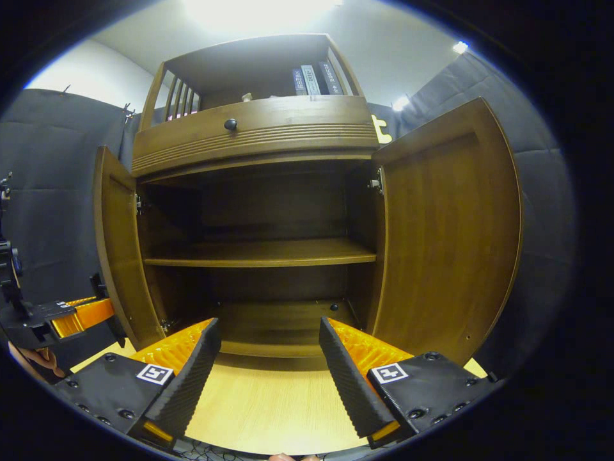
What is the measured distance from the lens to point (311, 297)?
798 mm

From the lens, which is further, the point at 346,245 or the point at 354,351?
the point at 346,245

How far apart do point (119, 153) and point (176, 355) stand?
1.583m

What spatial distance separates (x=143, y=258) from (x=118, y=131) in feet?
4.349

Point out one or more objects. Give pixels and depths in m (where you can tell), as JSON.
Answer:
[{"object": "inner shelf", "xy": [258, 253]}, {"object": "drawer knob", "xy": [230, 124], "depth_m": 0.327}, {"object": "table", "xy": [268, 410]}, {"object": "wooden shoe cabinet", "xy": [256, 141], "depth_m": 0.349}]

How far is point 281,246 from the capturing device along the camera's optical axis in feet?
1.819

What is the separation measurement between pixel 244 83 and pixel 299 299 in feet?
3.528

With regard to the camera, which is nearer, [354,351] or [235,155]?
[354,351]

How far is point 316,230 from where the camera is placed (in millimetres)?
767

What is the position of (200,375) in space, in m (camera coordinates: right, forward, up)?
(-0.054, 0.074, -0.092)

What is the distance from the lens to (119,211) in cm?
27.7

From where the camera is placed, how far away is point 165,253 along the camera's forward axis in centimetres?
46.4

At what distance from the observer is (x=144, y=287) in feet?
1.156

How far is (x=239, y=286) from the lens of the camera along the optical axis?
0.783m

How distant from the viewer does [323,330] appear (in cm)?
13.3

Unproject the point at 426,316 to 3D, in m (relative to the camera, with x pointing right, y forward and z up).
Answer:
(0.172, 0.225, -0.129)

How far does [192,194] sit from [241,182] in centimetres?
19.5
